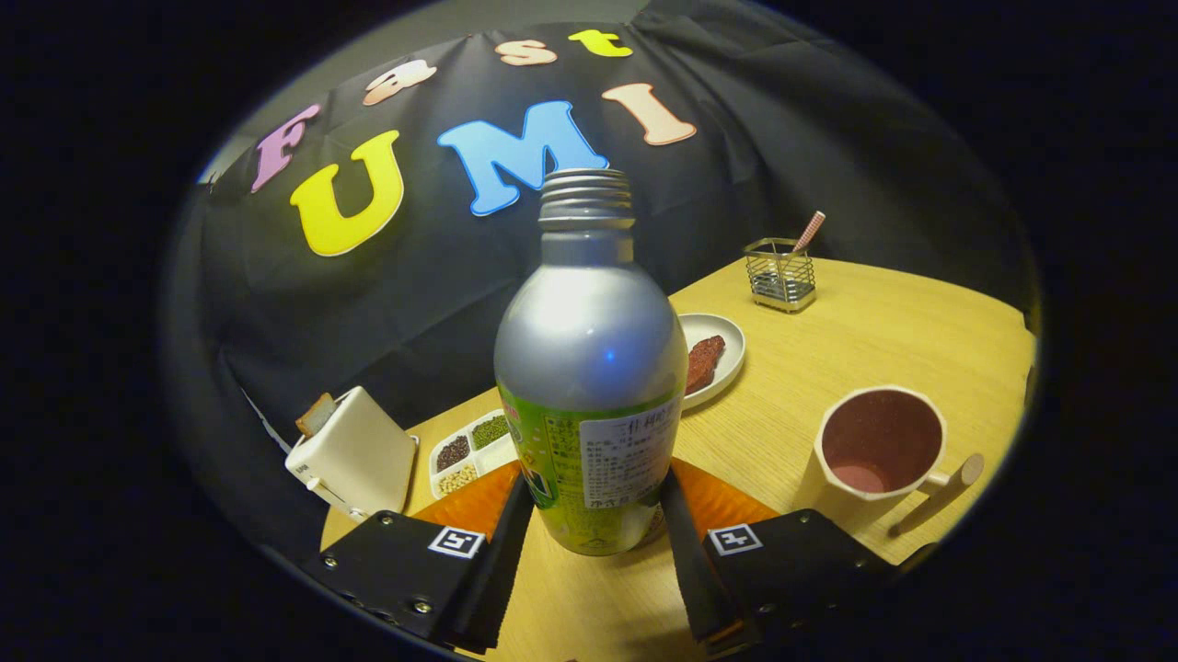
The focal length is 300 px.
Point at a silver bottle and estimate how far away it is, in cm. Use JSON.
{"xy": [591, 346], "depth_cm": 7.3}
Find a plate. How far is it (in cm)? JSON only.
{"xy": [705, 325], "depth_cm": 41.3}
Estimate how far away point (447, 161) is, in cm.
47.0
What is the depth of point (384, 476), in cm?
27.8
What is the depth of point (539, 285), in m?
0.081
